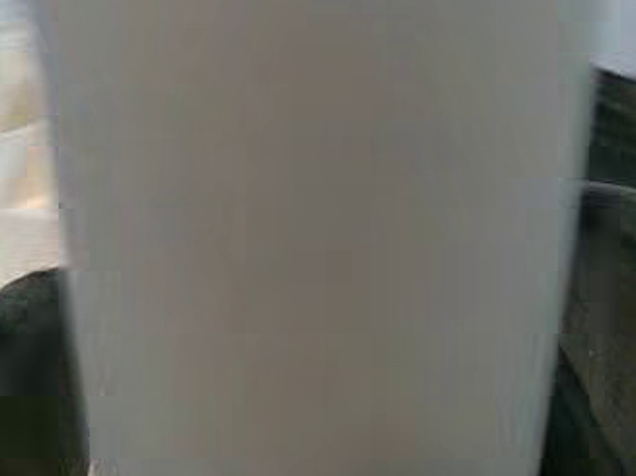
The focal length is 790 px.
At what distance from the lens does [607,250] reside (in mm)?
76

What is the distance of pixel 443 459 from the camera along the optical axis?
0.062m

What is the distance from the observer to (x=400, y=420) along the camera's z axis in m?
0.060

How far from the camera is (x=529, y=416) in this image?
0.225ft

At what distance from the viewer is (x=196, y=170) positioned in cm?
5.5

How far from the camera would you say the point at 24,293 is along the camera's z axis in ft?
0.255

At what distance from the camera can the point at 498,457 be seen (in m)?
0.066
